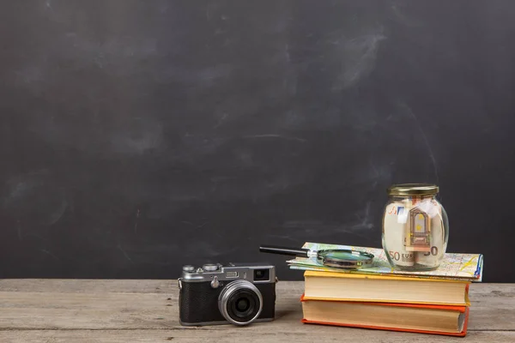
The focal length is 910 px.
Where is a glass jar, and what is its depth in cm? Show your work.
Pixel: (415, 227)
Edge pixels: (412, 183), (417, 270)
Span in the image = sqrt((417 - 412)^2 + (270 - 183)^2) = 87 px
Actual span: about 10.8 cm
Distance = focal length * actual span / span in the image = 910 * 10.8 / 87 = 113.0 cm
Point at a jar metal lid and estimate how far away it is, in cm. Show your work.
Pixel: (413, 189)
Edge pixels: (388, 189), (438, 189)
Span in the image = 438 - 388 = 50 px
Actual span: about 6.2 cm
Distance = focal length * actual span / span in the image = 910 * 6.2 / 50 = 112.8 cm
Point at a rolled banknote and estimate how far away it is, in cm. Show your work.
Pixel: (434, 236)
Edge pixels: (431, 267), (434, 201)
Span in the image = sqrt((434 - 431)^2 + (267 - 201)^2) = 66 px
Actual span: about 8.2 cm
Distance = focal length * actual span / span in the image = 910 * 8.2 / 66 = 113.1 cm
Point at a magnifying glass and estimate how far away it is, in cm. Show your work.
Pixel: (326, 256)
Edge pixels: (259, 248), (372, 261)
Span in the image = sqrt((372 - 259)^2 + (261 - 248)^2) = 114 px
Actual span: about 14.5 cm
Distance = focal length * actual span / span in the image = 910 * 14.5 / 114 = 115.7 cm
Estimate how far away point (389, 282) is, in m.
1.12
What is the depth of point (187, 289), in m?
1.14
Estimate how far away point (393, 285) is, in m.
1.12
